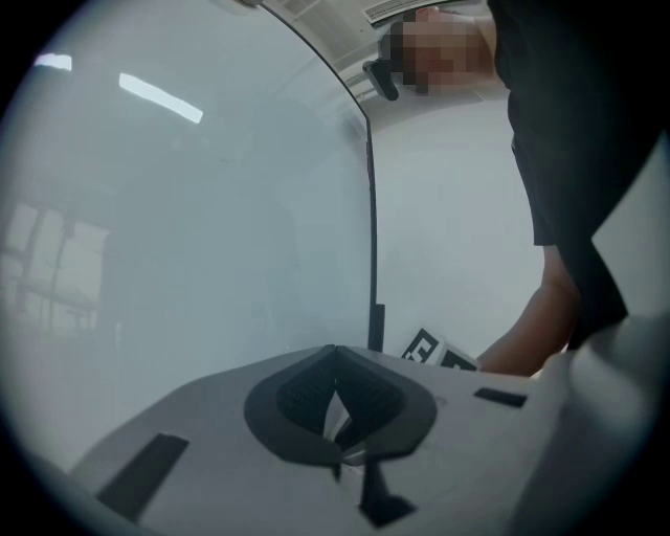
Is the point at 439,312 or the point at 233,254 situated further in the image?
the point at 439,312

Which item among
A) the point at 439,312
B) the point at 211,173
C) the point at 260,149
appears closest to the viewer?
the point at 211,173

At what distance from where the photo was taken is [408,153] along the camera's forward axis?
886 millimetres

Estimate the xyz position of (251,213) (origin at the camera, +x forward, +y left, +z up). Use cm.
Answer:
(15.7, 9.2, 6.1)

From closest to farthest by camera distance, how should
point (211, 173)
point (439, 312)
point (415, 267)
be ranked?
1. point (211, 173)
2. point (439, 312)
3. point (415, 267)

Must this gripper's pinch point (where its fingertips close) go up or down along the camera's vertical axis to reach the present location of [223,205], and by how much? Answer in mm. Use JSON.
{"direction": "up", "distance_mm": 116}

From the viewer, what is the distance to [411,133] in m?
0.898

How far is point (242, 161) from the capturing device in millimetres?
149

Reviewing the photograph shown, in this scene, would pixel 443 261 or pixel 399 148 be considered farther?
pixel 399 148

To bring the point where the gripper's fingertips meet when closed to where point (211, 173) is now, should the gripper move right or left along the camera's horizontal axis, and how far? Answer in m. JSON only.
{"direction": "left", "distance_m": 0.134}

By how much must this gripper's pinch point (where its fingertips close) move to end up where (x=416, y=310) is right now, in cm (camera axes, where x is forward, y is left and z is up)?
(58.7, -38.1, -15.0)

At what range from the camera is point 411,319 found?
69.8 centimetres

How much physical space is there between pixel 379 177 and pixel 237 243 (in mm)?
1109

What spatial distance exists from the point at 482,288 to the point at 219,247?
0.870 metres

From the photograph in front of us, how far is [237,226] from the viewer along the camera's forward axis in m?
0.144

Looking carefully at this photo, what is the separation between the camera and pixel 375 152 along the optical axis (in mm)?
1051

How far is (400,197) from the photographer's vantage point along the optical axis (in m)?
0.868

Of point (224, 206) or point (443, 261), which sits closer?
point (224, 206)

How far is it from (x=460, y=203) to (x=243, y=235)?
3.131 ft

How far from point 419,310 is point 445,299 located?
0.431ft

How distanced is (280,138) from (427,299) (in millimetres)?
792

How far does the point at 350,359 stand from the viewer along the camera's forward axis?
90 millimetres

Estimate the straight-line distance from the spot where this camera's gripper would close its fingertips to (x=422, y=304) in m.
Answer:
0.717

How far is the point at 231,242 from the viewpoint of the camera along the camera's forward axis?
13.9 cm

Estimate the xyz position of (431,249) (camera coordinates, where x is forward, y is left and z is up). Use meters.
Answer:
(0.714, -0.483, 0.092)

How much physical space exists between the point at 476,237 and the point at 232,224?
0.905 m

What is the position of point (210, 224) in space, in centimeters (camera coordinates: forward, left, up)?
(12.4, 11.7, 4.1)
